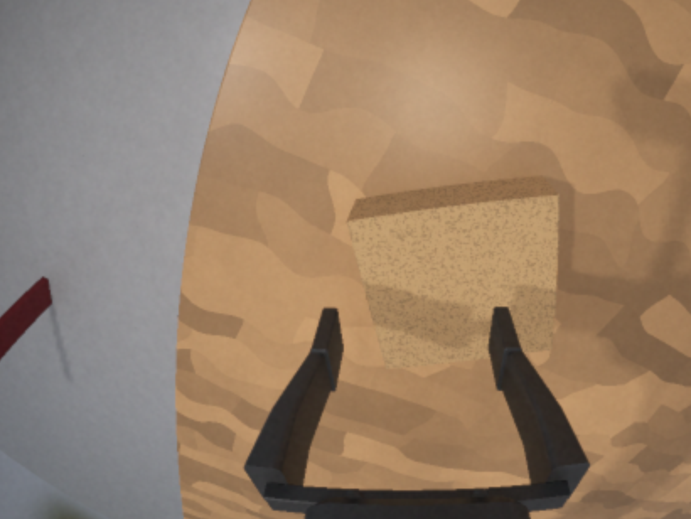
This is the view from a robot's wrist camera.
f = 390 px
Looking at this photo, what's the depth of the surface at (x=160, y=388) (meters)? Tell me briefly. -> Depth: 1.573 m.
I need the actual distance from the surface at (x=575, y=255) to the box at (x=457, y=267), not the on-screen one. Give it in meters. Tell me briefly. -> Straight line: 0.076 m.
Between the surface at (x=621, y=295) and the surface at (x=74, y=395), which is at greater depth? Answer in a sentence. -> The surface at (x=74, y=395) sits farther back.
the depth at the box at (x=457, y=267) (meters)? Tell me briefly. -> Approximately 0.173 m.
Report the depth value at the surface at (x=130, y=403). Give it in meters. Answer in a sentence. -> That's 1.699 m.
How far is the surface at (x=285, y=91) to the surface at (x=621, y=295) (meters)? Tell me briefly. -> 0.219 m or so.
